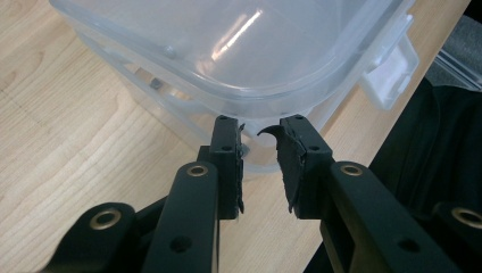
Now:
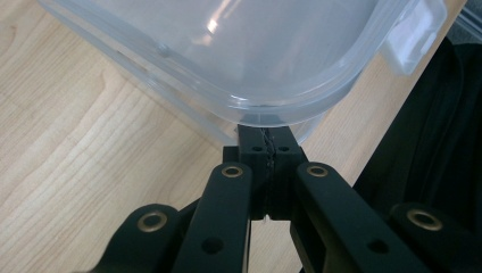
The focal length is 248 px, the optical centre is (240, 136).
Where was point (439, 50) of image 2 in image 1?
[418, 90]
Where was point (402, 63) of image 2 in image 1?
[382, 100]
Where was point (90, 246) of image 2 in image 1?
hidden
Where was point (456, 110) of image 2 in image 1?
[434, 144]
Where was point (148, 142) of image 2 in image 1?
[153, 161]
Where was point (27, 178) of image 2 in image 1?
[38, 189]
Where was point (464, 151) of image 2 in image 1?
[441, 181]
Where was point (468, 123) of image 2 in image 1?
[445, 156]
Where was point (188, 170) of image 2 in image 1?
hidden
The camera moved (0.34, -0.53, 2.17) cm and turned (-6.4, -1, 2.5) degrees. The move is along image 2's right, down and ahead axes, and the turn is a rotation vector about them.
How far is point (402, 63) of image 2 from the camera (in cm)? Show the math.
Same point in image 1: (382, 100)
Lens distortion: small
Corrected for the turn = (382, 100) rotated by (6.4, 1, -2.5) degrees = (389, 64)
Disparity in x = 389 - 402 = -13 px
Pixels from centre = 389 - 240 = 149 px
Depth = (focal length · move right - pixels from centre · move ahead) / disparity = (248 · 0.34 - 149 · 2.17) / (-13) = (84.32 - 323.33) / (-13) = -239.01 / (-13) = 18.4 cm
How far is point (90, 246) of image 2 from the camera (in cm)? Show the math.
Same point in image 1: hidden, so can't triangulate
Depth ≈ 20.8 cm
